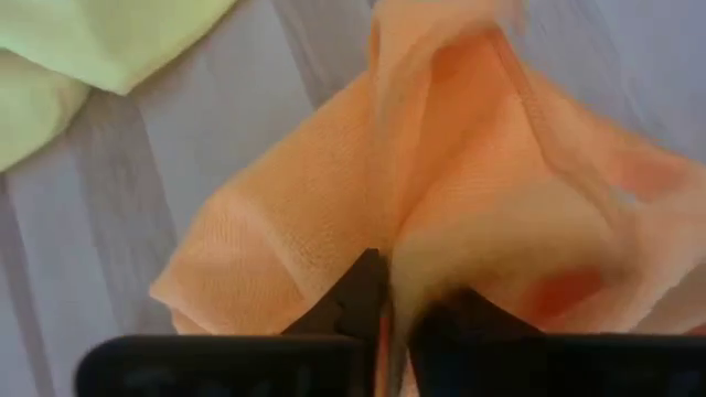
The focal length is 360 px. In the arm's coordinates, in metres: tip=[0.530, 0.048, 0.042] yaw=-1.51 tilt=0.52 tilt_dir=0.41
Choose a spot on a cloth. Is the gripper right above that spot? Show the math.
Cloth: pixel (77, 43)
Going straight down, the gripper lands at: (400, 257)
Gap right in the picture ≈ -0.149 m
Gap up in the picture ≈ 0.099 m
Picture right, in the arm's axes = (cos(yaw), sin(yaw)) = (cos(-1.51), sin(-1.51)) = (0.061, -0.998)
Picture up, in the arm's axes = (-sin(yaw), cos(yaw)) = (0.998, 0.061)
Move = gap right × picture right + gap up × picture up = -0.149 × (0.061, -0.998) + 0.099 × (0.998, 0.061) = (0.090, 0.155) m
Goal = tip + move = (0.530, 0.048) + (0.090, 0.155) = (0.620, 0.203) m
Distance to move = √(0.090² + 0.155²) = 0.179 m
Lined up (within 0.02 m)? 0.179 ≥ 0.02, so no
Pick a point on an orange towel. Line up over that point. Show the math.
Orange towel: pixel (447, 136)
Going straight down, the gripper lands at: (400, 257)
Gap right in the picture ≈ 0.020 m
Gap up in the picture ≈ 0.041 m
Picture right, in the arm's axes = (cos(yaw), sin(yaw)) = (cos(-1.51), sin(-1.51)) = (0.061, -0.998)
Picture up, in the arm's axes = (-sin(yaw), cos(yaw)) = (0.998, 0.061)
Move = gap right × picture right + gap up × picture up = 0.020 × (0.061, -0.998) + 0.041 × (0.998, 0.061) = (0.042, -0.017) m
Goal = tip + move = (0.530, 0.048) + (0.042, -0.017) = (0.572, 0.031) m
Distance to move = √(0.042² + (-0.017)²) = 0.045 m
Lined up before moving (within 0.02 m)? 0.045 ≥ 0.02, so no
